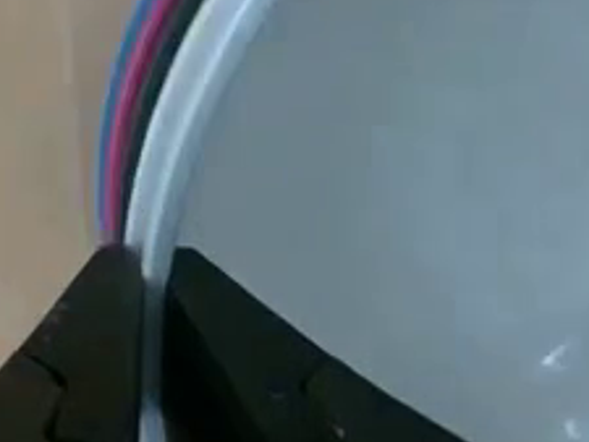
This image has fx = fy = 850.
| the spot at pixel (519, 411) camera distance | 6.2 in |
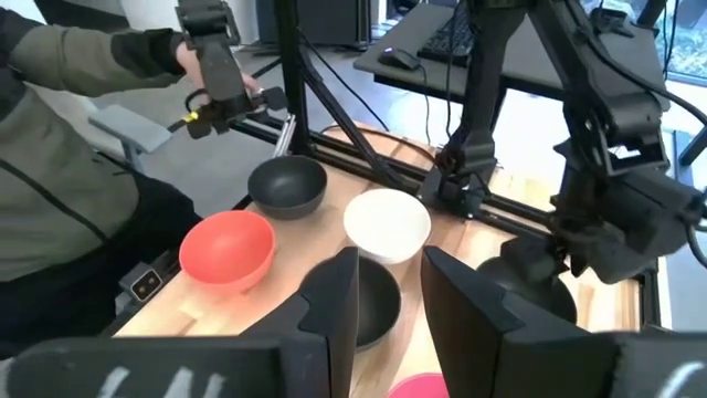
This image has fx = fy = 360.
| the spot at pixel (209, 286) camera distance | 20.9 in |
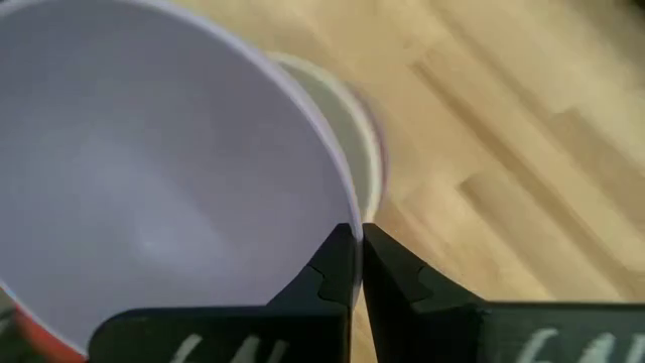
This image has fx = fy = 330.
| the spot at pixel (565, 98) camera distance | 10.4 in |
